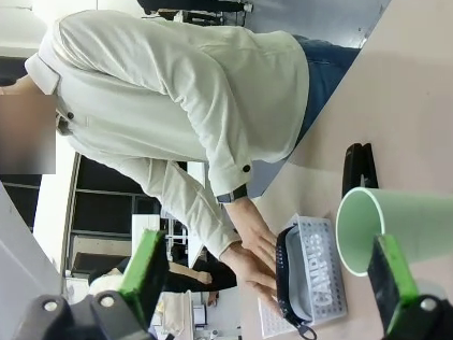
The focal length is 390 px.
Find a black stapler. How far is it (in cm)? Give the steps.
Pixel: (360, 167)
Edge pixels: (343, 170), (374, 165)
Size in the image = √((374 - 343)² + (170 - 165)²) = 31 px
Actual size ≈ 5.1 cm
Depth = focal length · actual size / size in the image = 390 · 5.1 / 31 = 64.2 cm
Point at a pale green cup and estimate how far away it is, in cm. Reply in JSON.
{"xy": [406, 229], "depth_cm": 32.8}
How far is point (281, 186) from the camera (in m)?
0.986
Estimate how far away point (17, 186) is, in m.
5.172
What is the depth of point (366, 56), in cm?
65.0
